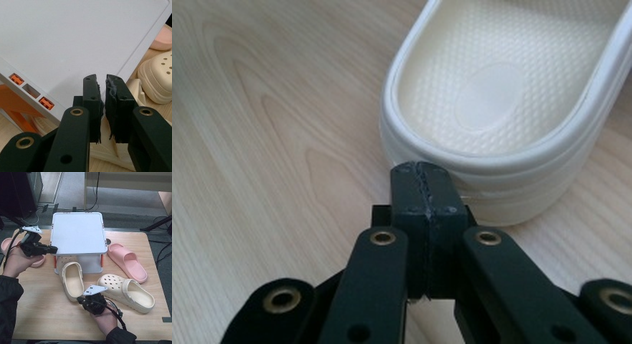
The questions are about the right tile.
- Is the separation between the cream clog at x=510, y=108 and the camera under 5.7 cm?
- no
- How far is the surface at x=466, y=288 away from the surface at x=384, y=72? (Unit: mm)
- 158 mm
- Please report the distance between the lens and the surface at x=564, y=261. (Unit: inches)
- It's 5.2 in away.
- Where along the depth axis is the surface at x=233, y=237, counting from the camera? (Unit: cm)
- I'd say 15.6 cm.
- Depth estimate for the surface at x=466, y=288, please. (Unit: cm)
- Somewhere near 7.4 cm.
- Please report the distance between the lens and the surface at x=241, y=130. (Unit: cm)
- I'd estimate 19.0 cm.
